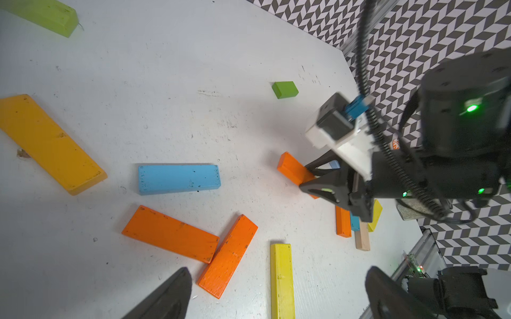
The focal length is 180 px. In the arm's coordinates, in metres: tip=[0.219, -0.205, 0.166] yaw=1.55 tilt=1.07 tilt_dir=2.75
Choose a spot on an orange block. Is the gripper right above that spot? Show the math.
Orange block: at (215, 277)
Spot straight below the gripper: (199, 271)
Offset right in the image ≈ 0.017 m
Offset up in the image ≈ -0.005 m
Image right, in the arm's axes = (cos(yaw), sin(yaw)) = (cos(1.55), sin(1.55)) = (0.021, 1.000)
Image up, in the arm's axes = (-sin(yaw), cos(yaw)) = (-1.000, 0.021)
Move = offset right · image right + offset up · image up = 0.017 · (0.021, 1.000) + (-0.005) · (-1.000, 0.021) = (0.005, 0.017) m
New position = tip + move = (0.219, -0.205) + (0.005, 0.017) = (0.224, -0.188) m
Length of the move = √(0.005² + 0.017²) = 0.018 m
Lined up (within 0.02 m)? 0.018 < 0.02, so yes
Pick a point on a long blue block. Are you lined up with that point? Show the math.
Long blue block: at (160, 178)
Spot straight below the gripper: (199, 271)
Offset right in the image ≈ -0.063 m
Offset up in the image ≈ 0.088 m
Image right, in the arm's axes = (cos(yaw), sin(yaw)) = (cos(1.55), sin(1.55)) = (0.021, 1.000)
Image up, in the arm's axes = (-sin(yaw), cos(yaw)) = (-1.000, 0.021)
Move = offset right · image right + offset up · image up = -0.063 · (0.021, 1.000) + 0.088 · (-1.000, 0.021) = (-0.089, -0.061) m
New position = tip + move = (0.219, -0.205) + (-0.089, -0.061) = (0.130, -0.266) m
Length of the move = √((-0.089)² + (-0.061)²) = 0.108 m
Lined up (within 0.02 m)? 0.108 ≥ 0.02, so no
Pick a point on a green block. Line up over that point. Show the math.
Green block: at (284, 89)
Spot straight below the gripper: (199, 271)
Offset right in the image ≈ 0.117 m
Offset up in the image ≈ 0.337 m
Image right, in the arm's axes = (cos(yaw), sin(yaw)) = (cos(1.55), sin(1.55)) = (0.021, 1.000)
Image up, in the arm's axes = (-sin(yaw), cos(yaw)) = (-1.000, 0.021)
Move = offset right · image right + offset up · image up = 0.117 · (0.021, 1.000) + 0.337 · (-1.000, 0.021) = (-0.335, 0.124) m
New position = tip + move = (0.219, -0.205) + (-0.335, 0.124) = (-0.116, -0.081) m
Length of the move = √((-0.335)² + 0.124²) = 0.357 m
Lined up already (within 0.02 m)? 0.357 ≥ 0.02, so no
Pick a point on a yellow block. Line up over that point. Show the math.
Yellow block: at (84, 174)
Spot straight below the gripper: (199, 271)
Offset right in the image ≈ -0.124 m
Offset up in the image ≈ 0.076 m
Image right, in the arm's axes = (cos(yaw), sin(yaw)) = (cos(1.55), sin(1.55)) = (0.021, 1.000)
Image up, in the arm's axes = (-sin(yaw), cos(yaw)) = (-1.000, 0.021)
Move = offset right · image right + offset up · image up = -0.124 · (0.021, 1.000) + 0.076 · (-1.000, 0.021) = (-0.079, -0.122) m
New position = tip + move = (0.219, -0.205) + (-0.079, -0.122) = (0.140, -0.327) m
Length of the move = √((-0.079)² + (-0.122)²) = 0.145 m
Lined up already (within 0.02 m)? 0.145 ≥ 0.02, so no
